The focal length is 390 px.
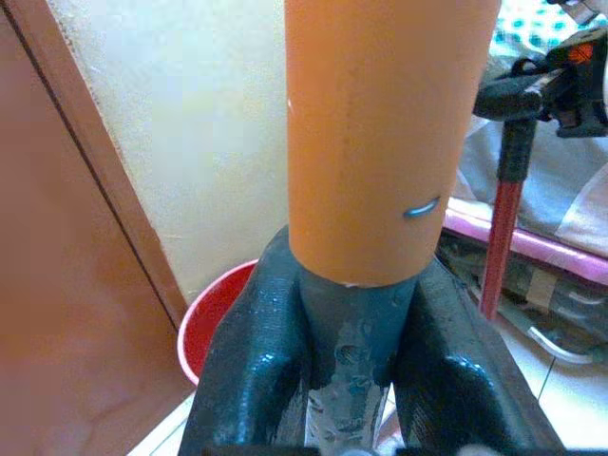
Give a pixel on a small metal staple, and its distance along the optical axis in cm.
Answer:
[423,209], 5.6 cm

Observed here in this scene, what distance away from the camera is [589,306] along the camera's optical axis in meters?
0.727

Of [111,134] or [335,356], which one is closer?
[335,356]

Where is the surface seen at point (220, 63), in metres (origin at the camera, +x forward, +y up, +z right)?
(0.612, 0.261, -0.141)

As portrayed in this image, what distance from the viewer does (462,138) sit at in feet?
0.187

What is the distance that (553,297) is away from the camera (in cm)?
75.7

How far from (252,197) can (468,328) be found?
732 millimetres

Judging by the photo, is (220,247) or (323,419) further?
(220,247)

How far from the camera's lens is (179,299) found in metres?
0.736

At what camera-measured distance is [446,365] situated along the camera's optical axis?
0.193 ft

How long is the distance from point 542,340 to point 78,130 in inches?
36.95

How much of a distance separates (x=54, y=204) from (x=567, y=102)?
567 millimetres

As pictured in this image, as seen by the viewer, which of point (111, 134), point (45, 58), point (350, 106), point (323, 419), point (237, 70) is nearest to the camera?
point (350, 106)

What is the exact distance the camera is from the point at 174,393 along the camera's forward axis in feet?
2.710

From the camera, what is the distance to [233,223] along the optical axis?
2.516ft

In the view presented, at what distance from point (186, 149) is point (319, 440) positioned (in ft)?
1.954

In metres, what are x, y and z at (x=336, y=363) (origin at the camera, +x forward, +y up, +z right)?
(0.071, -0.025, 0.005)

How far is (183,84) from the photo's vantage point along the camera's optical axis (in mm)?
578
